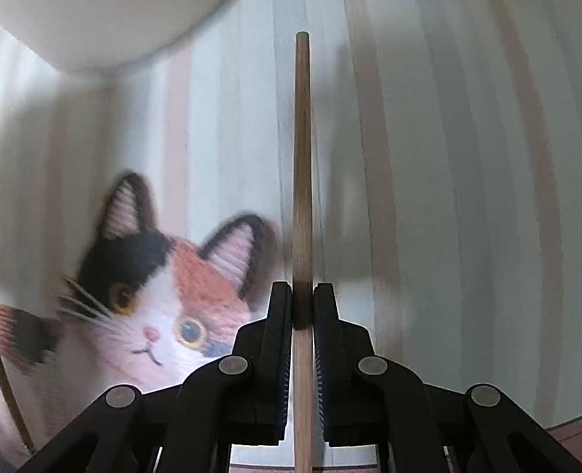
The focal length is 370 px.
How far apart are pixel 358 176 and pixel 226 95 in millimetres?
74

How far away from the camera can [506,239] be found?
5.74 inches

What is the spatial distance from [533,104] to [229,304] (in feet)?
0.579

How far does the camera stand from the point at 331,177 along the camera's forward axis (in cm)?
15.6

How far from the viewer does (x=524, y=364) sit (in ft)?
0.462

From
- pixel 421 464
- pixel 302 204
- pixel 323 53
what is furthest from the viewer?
pixel 323 53

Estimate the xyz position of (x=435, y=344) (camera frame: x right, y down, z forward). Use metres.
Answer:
(0.063, 0.048, 0.147)

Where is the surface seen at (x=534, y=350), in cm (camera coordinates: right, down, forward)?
(11.5, 5.8, 14.1)

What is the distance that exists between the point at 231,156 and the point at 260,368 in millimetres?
106

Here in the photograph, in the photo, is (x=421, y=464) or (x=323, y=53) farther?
(x=323, y=53)

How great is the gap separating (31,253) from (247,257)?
0.131 metres

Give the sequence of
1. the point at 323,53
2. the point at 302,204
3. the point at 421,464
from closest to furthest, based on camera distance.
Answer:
the point at 421,464, the point at 302,204, the point at 323,53

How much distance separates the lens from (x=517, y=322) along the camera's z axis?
143mm

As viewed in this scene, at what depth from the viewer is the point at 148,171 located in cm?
16.4

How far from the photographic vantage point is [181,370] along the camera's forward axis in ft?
0.512

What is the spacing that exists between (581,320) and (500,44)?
150 millimetres

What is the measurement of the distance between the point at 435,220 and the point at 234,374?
0.369 feet

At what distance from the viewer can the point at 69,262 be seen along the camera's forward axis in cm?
16.7

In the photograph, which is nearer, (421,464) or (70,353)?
(421,464)

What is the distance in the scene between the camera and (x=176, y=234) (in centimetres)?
16.0

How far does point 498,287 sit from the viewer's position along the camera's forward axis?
5.70 inches

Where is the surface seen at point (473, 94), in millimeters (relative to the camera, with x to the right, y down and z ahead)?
(88, -67, 150)
